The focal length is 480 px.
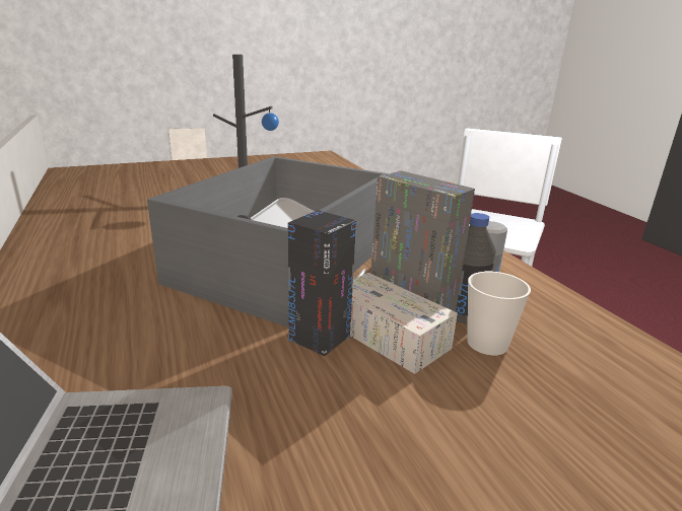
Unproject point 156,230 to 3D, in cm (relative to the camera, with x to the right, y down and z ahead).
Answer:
(-33.3, -4.5, 86.0)

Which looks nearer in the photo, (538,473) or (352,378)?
(538,473)

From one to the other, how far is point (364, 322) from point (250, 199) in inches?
19.35

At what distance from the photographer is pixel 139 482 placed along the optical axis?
495mm

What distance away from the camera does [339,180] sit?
3.609 ft

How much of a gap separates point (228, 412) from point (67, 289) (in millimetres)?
484

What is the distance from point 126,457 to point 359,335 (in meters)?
0.370

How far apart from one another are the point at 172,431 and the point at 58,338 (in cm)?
31.2

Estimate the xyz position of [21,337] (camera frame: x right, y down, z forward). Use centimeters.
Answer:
(-50.1, 12.8, 73.7)

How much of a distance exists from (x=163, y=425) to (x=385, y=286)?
396 millimetres

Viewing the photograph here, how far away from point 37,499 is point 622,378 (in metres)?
0.747

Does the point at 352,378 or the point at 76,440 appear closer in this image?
the point at 76,440

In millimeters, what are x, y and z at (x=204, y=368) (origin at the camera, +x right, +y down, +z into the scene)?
(-196, 163, 688)

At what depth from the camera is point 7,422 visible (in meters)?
0.514

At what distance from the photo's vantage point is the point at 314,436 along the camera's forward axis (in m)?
0.581

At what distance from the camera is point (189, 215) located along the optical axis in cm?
80.9

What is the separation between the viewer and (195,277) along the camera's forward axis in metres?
0.857

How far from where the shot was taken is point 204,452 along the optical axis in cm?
53.4

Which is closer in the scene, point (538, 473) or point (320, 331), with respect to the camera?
point (538, 473)

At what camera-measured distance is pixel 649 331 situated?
2.351 meters

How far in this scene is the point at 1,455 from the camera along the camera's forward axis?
19.23 inches
